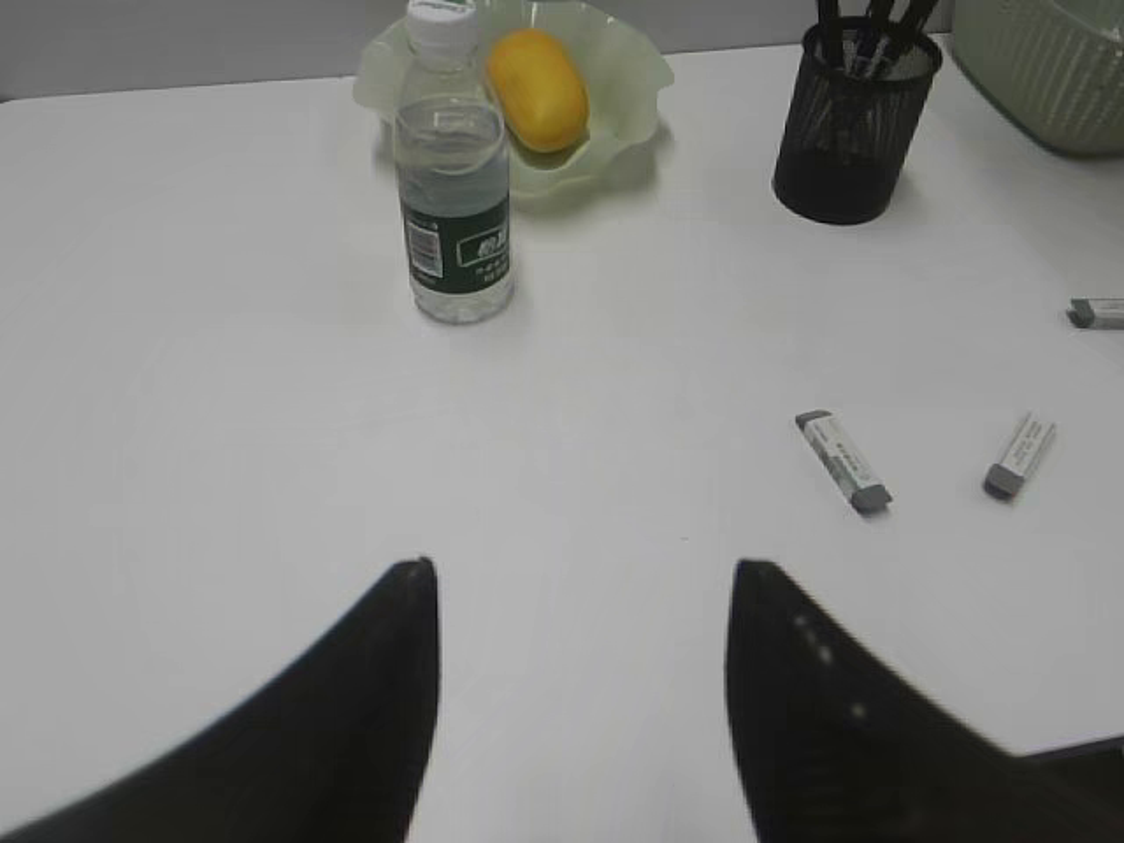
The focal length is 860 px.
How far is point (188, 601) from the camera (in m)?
0.37
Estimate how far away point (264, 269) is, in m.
0.52
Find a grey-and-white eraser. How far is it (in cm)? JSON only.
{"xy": [821, 429], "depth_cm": 43.5}
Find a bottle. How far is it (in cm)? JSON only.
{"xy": [450, 136], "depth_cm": 40.8}
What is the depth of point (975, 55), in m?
0.68
